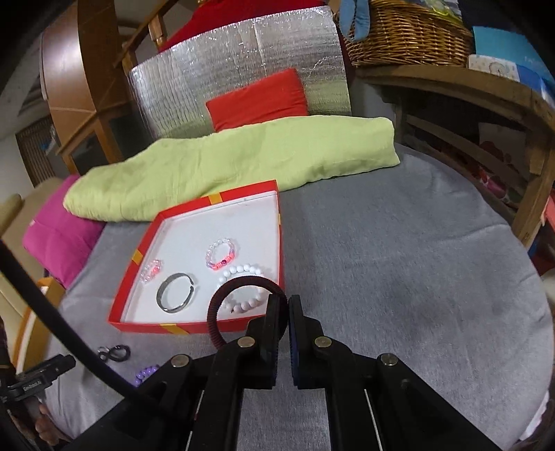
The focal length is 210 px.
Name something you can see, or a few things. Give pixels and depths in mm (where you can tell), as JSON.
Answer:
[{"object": "shallow red cardboard tray", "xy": [137, 258], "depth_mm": 321}, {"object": "dark red ribbed hair tie", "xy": [213, 312]}]

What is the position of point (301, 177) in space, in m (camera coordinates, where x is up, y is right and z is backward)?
(0.126, 0.038, -0.388)

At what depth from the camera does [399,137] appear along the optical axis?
32.53 inches

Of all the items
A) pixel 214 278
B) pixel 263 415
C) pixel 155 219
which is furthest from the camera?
pixel 155 219

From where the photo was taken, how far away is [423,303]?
0.606ft

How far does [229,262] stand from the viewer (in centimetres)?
28.5

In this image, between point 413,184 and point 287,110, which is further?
point 287,110

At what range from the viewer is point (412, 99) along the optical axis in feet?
2.143

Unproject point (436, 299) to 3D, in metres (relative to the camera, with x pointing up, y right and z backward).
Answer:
(-0.060, 0.169, -0.183)

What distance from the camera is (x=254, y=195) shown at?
0.391m

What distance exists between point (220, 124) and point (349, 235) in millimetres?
795

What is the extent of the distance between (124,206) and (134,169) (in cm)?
17.6

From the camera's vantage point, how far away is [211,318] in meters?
0.124

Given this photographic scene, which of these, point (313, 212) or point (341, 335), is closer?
point (341, 335)

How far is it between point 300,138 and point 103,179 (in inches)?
21.07

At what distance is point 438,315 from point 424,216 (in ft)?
0.548

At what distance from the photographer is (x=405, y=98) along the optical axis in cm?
67.0

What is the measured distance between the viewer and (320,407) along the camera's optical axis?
14.0 cm
